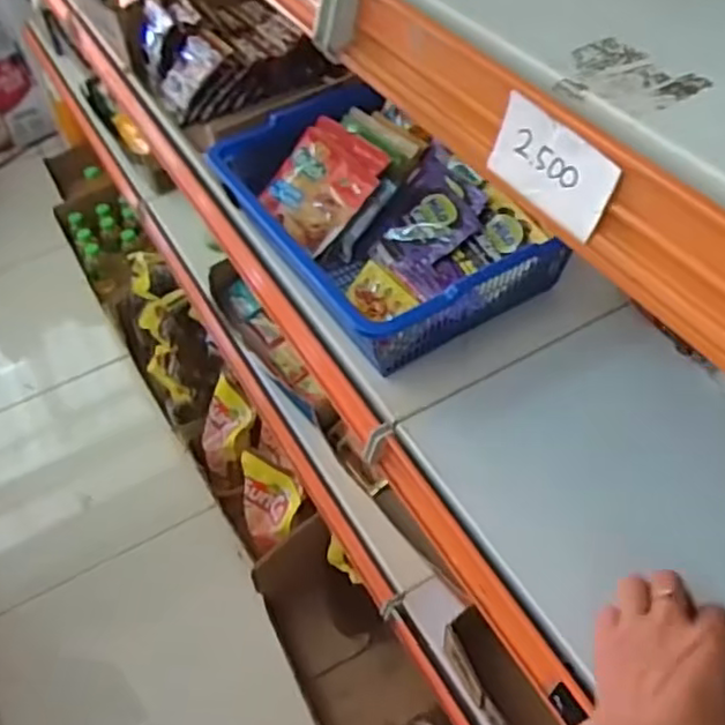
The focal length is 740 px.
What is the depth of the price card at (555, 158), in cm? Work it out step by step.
Edge pixels: (500, 124), (607, 206)
Actual span: about 4.5 cm
Apparent span = sqrt((607 - 500)^2 + (206 - 124)^2) = 135 px
Distance from the camera = focal length * actual span / apparent span = 740 * 4.5 / 135 = 24.7 cm
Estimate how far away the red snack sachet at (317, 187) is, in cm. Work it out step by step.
Edge pixels: (362, 137), (291, 237)
Actual span: about 11.6 cm
Apparent span = sqrt((362 - 291)^2 + (237 - 137)^2) = 123 px
Distance from the camera = focal length * actual span / apparent span = 740 * 11.6 / 123 = 69.8 cm
